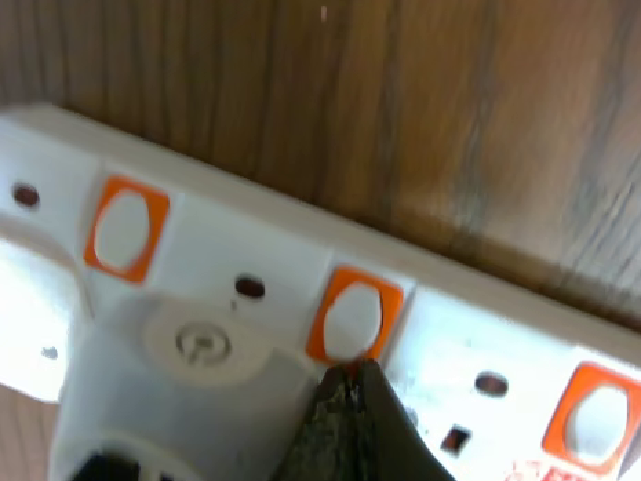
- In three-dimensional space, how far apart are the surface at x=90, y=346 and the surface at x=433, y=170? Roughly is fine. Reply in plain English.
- Best guess: 8 cm.
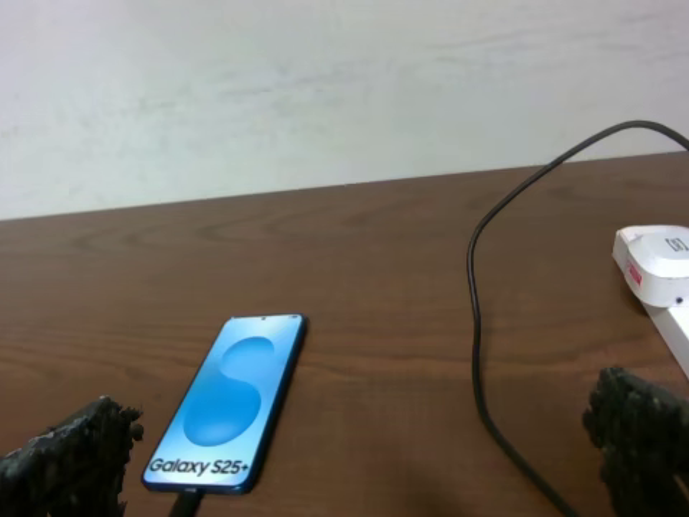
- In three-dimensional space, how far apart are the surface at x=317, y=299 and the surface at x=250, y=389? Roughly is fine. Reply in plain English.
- Best guess: 12 cm.
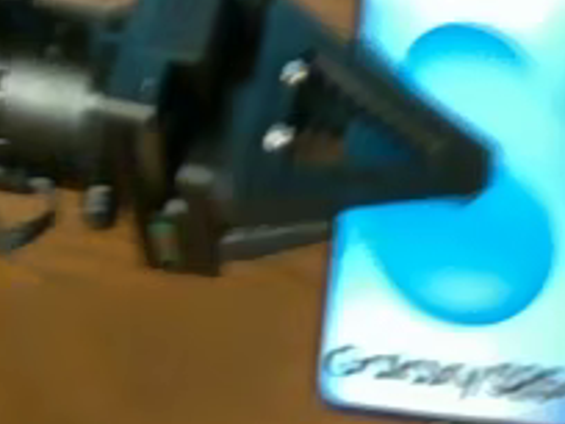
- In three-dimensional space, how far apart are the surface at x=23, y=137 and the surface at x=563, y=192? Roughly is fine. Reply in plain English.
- Best guess: 15 cm.
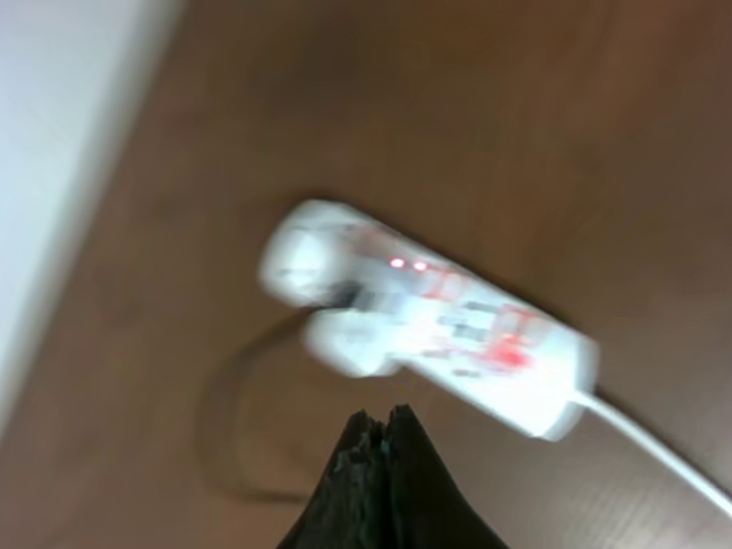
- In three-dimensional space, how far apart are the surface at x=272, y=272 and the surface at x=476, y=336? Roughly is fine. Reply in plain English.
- Best guess: 16 cm.
